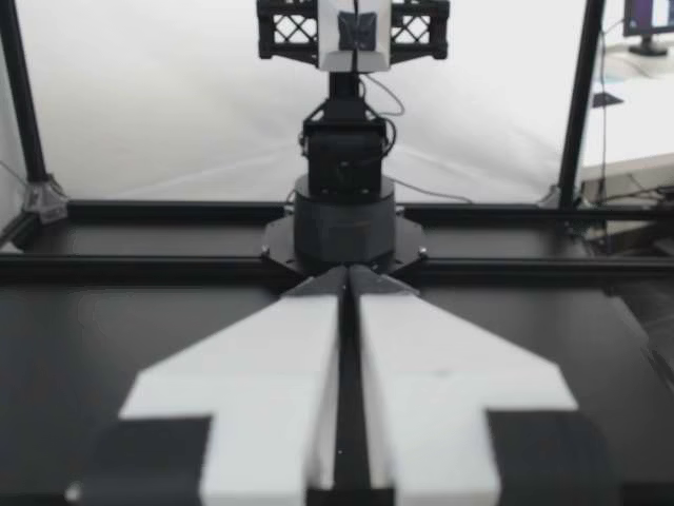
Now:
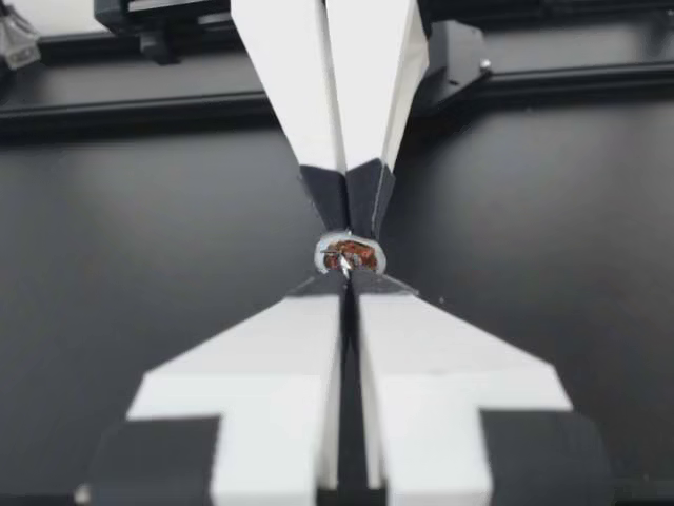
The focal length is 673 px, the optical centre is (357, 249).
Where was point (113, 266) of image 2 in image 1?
[125, 379]
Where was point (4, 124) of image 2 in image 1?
[38, 266]
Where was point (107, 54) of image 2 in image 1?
[123, 218]
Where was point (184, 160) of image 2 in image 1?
[185, 305]
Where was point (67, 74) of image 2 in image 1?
[89, 231]
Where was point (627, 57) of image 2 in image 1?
[531, 254]
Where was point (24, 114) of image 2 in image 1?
[57, 259]
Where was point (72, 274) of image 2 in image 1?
[91, 383]
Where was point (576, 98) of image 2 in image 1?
[490, 281]
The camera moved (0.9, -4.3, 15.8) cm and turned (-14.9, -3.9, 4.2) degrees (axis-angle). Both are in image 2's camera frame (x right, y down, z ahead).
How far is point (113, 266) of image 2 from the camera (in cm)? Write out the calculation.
In image 1: (125, 379)
Lens distortion: small
Without the rotation = (125, 379) rotated by (14.9, 3.9, -4.2) degrees = (182, 216)
Disparity in x = 182 - 113 = 69 px
Pixels from centre = 182 - 357 = -175 px
Depth = (focal length · move right - pixels from centre · move ahead) / disparity = (673 · 0.9 - (-175) · 15.8) / 69 = (605.7 - (-2765)) / 69 = 3370.7 / 69 = 48.9 cm
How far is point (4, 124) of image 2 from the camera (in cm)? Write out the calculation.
In image 1: (38, 266)
Lens distortion: small
Without the rotation = (38, 266) rotated by (14.9, 3.9, -4.2) degrees = (82, 112)
Disparity in x = 82 - 4 = 78 px
Pixels from centre = 82 - 357 = -275 px
Depth = (focal length · move right - pixels from centre · move ahead) / disparity = (673 · 0.9 - (-275) · 15.8) / 78 = (605.7 - (-4345)) / 78 = 4950.7 / 78 = 63.5 cm
